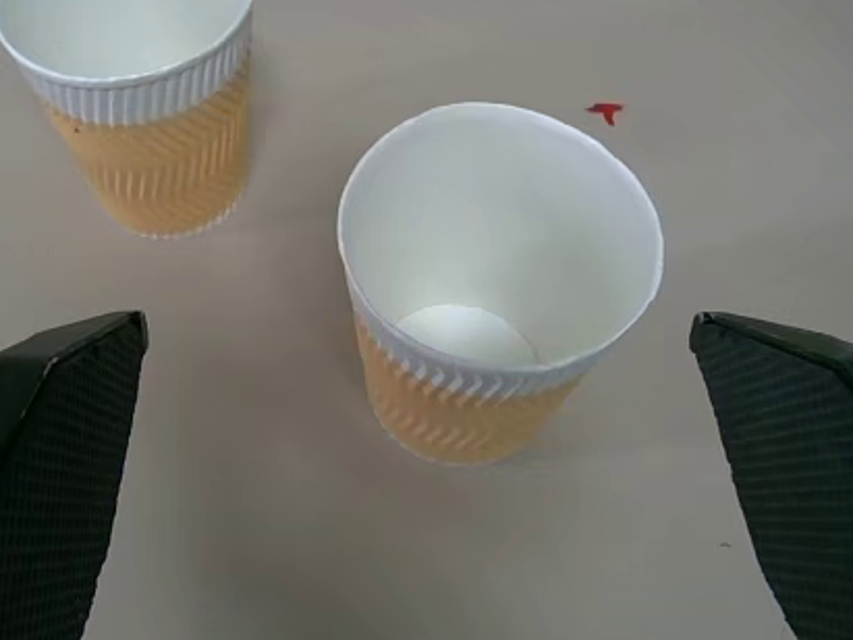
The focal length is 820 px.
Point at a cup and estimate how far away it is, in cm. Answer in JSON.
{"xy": [121, 13], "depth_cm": 26.2}
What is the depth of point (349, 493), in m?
0.240
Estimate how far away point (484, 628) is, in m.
0.221
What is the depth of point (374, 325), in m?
0.176
